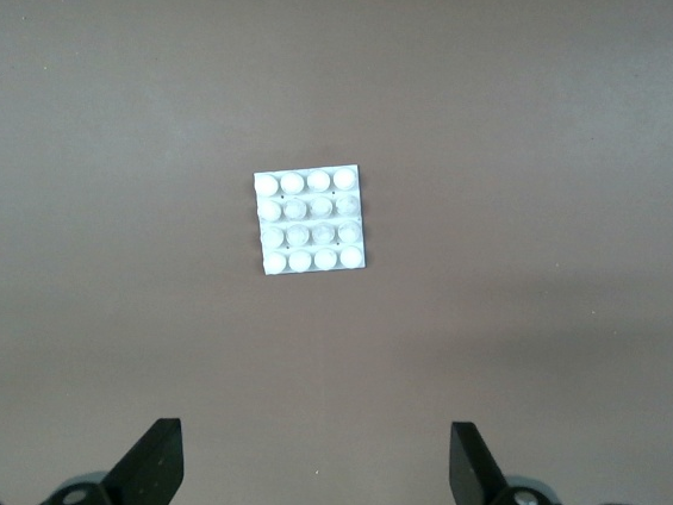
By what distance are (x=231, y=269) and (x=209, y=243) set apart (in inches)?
1.72

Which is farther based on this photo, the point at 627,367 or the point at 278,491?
the point at 278,491

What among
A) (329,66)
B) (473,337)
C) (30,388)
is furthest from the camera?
(30,388)

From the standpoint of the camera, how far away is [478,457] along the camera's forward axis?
12.0 cm

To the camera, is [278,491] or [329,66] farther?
[278,491]

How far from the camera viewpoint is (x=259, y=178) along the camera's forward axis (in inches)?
22.33

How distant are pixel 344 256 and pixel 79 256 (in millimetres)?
344

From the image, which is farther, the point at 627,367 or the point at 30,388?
the point at 30,388

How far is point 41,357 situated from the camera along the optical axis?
0.626 m

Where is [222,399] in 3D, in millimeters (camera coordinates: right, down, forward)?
(-154, 199, 621)

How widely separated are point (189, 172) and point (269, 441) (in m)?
0.373

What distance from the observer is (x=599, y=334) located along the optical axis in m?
0.580

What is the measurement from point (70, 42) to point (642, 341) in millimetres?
805

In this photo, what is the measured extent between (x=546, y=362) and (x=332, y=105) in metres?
0.426

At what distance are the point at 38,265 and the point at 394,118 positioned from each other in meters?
0.494

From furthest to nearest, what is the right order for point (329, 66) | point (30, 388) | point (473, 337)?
point (30, 388)
point (473, 337)
point (329, 66)

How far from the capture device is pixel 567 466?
1.996ft

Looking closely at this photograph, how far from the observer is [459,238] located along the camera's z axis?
0.574 metres

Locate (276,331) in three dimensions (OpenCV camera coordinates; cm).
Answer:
(-7.7, 10.4, 60.4)

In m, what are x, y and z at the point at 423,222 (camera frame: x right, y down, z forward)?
(0.109, -0.038, 0.574)

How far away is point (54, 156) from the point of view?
586 mm

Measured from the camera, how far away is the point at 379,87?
55.4 centimetres

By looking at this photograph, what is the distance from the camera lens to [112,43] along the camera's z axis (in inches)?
22.15
